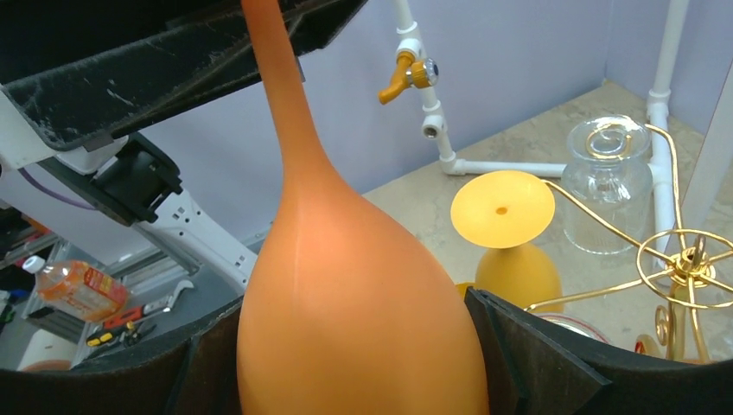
The bowl at [354, 294] is located 2.7 in from the end effector's fingertips.
